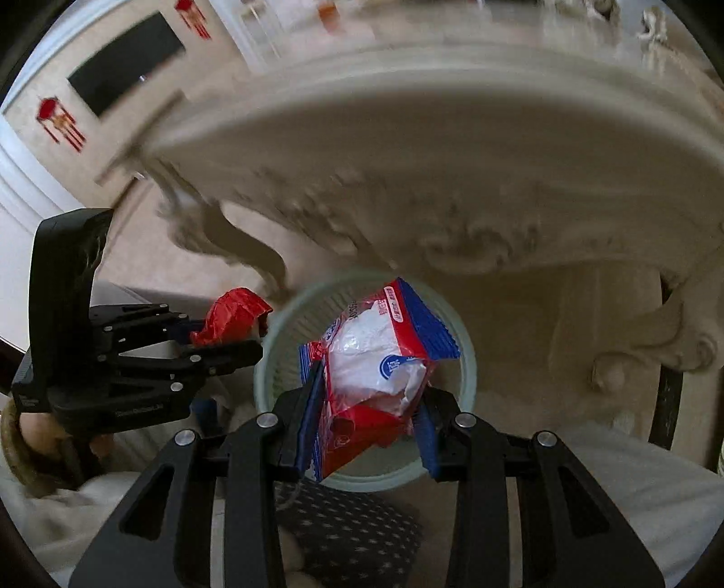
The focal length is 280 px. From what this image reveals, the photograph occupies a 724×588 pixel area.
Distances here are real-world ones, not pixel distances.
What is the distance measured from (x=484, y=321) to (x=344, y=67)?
0.469 m

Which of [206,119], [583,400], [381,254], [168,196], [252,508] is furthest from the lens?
[583,400]

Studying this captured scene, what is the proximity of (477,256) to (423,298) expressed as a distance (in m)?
0.107

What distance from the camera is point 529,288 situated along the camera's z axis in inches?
18.56

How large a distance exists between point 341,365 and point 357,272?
0.240m

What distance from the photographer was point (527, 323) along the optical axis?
0.449 m

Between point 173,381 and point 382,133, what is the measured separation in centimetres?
16.1

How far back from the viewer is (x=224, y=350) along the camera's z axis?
0.482ft

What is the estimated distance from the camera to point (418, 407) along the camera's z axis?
9.4 centimetres

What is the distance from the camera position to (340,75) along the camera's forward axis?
90 mm

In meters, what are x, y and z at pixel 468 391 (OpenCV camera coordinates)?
(0.099, 0.091, 0.248)

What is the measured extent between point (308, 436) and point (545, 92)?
142 millimetres

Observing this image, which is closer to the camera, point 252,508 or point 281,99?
point 252,508

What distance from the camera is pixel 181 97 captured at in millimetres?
229

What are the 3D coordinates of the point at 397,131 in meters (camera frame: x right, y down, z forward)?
(0.014, -0.077, 0.111)

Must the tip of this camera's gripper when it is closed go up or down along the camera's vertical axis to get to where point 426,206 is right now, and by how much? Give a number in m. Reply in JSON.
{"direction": "up", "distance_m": 0.099}

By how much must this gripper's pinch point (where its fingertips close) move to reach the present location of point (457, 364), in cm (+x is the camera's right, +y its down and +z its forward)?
(9.9, 3.7, 16.0)

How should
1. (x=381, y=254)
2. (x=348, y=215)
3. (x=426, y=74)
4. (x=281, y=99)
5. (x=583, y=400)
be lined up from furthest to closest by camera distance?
1. (x=583, y=400)
2. (x=381, y=254)
3. (x=348, y=215)
4. (x=281, y=99)
5. (x=426, y=74)

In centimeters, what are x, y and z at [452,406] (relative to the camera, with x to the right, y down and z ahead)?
(3.0, 3.8, 8.9)

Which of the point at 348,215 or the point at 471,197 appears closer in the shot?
the point at 471,197

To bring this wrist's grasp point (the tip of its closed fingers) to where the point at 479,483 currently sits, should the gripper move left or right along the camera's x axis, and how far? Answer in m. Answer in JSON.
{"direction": "right", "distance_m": 0.026}

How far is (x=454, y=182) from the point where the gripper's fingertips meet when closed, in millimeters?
118

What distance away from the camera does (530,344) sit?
1.420 feet

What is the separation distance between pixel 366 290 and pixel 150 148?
0.311 m

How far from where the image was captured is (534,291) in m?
0.466

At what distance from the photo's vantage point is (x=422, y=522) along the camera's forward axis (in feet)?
1.176

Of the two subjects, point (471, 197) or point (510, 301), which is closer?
point (471, 197)
